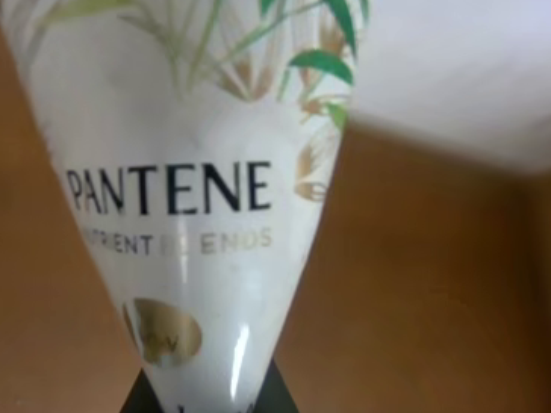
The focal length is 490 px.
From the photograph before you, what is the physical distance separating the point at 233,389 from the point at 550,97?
71.8 cm

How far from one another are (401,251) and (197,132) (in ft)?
2.153

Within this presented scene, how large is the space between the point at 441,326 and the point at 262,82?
0.701 metres

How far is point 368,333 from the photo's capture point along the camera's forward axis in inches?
24.31

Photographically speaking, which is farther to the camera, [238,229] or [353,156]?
[353,156]

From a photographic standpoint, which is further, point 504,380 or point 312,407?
point 504,380

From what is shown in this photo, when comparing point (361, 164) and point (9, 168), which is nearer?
point (9, 168)

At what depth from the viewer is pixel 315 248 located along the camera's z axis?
0.598 meters

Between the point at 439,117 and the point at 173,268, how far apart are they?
28.15 inches

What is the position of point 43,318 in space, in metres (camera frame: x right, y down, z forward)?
(-0.195, 0.095, 0.394)

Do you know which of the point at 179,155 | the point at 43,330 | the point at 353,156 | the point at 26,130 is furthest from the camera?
the point at 353,156

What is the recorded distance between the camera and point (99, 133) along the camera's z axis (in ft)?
0.207

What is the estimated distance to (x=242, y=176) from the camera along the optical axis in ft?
0.211

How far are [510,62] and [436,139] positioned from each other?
21.9 cm

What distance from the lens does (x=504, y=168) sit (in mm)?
908

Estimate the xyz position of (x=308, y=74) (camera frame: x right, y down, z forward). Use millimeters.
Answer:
(4, -18, 68)

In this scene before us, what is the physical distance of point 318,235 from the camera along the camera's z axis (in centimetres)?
60.5

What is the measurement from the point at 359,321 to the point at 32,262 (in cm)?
38.5

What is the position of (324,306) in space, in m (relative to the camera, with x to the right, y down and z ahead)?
(0.055, 0.116, 0.585)

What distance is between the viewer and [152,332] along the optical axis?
6.6cm

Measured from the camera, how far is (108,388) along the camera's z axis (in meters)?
0.415

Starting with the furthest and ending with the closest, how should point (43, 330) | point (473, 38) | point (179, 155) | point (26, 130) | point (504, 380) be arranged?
point (504, 380) → point (473, 38) → point (26, 130) → point (43, 330) → point (179, 155)

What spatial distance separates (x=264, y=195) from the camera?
66 mm
